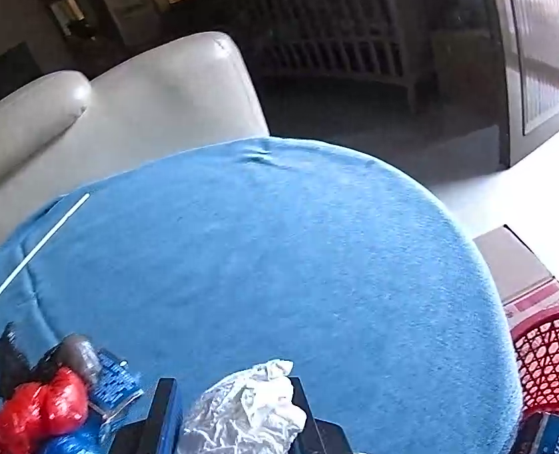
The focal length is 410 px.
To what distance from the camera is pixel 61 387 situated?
264 mm

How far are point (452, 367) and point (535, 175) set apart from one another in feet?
4.67

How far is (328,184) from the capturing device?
516 millimetres

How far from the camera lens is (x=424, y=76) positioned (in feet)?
6.22

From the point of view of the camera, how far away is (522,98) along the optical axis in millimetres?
1311

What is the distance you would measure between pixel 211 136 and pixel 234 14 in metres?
1.97

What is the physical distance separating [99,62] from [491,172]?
14.388ft

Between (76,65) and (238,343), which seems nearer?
(238,343)

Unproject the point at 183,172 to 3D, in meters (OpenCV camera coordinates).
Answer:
(-0.161, -0.095, 0.682)

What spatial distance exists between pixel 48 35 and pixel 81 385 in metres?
4.88

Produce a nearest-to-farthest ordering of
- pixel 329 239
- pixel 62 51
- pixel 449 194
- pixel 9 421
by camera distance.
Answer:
pixel 9 421 → pixel 329 239 → pixel 449 194 → pixel 62 51

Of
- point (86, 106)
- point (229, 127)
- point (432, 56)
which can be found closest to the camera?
point (86, 106)

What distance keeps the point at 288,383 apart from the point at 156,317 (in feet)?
1.09

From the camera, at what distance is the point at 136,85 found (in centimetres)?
82.6

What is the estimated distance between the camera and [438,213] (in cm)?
41.2

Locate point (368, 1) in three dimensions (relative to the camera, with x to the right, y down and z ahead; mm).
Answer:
(447, -1072, 1694)

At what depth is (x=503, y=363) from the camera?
26.2 cm

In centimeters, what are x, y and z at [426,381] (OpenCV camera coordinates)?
(11.2, 10.9, 27.2)

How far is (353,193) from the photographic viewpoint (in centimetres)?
48.5

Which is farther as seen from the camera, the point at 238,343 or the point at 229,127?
the point at 229,127

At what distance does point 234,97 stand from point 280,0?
1.52 meters

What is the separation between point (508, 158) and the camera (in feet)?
4.62

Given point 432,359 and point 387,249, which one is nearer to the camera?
point 432,359
